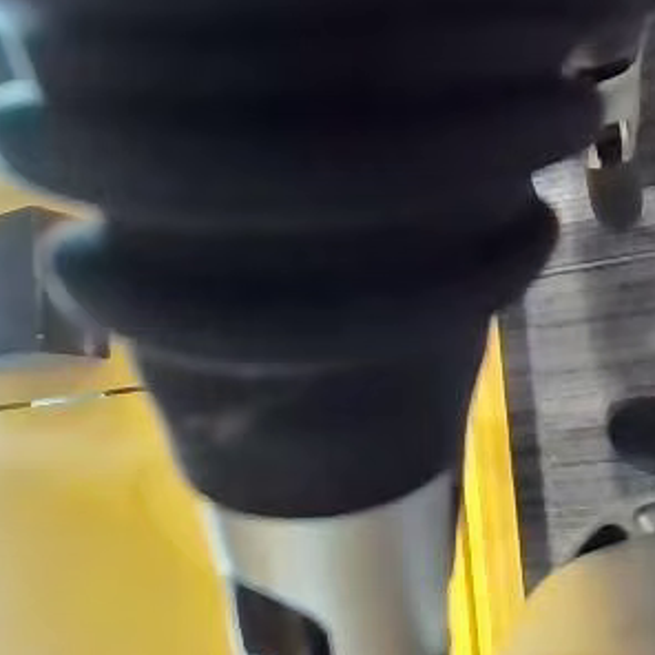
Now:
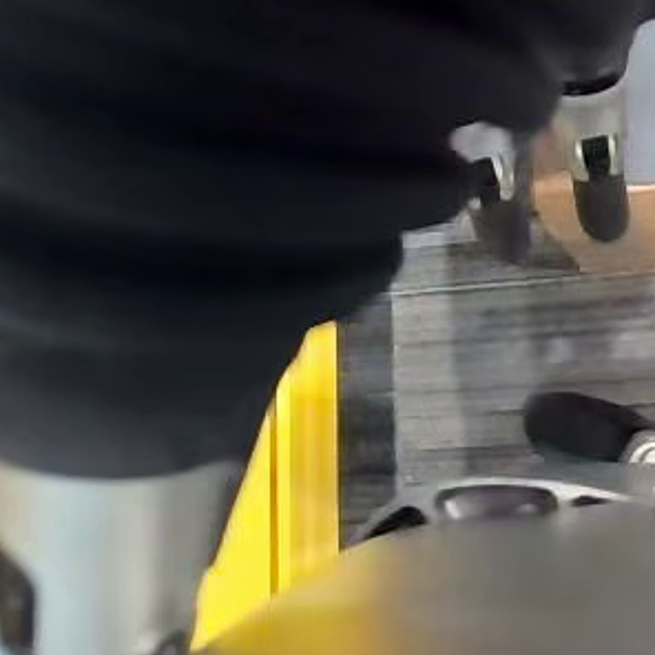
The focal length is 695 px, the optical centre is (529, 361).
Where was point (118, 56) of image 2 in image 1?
on the gripper
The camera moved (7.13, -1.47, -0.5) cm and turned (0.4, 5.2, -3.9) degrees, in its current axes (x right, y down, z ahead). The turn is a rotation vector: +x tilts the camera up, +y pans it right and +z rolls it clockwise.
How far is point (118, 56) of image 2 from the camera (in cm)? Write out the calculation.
Same point in image 1: it moves with the camera, so can't triangulate
Depth by eye ≈ 4.4 cm
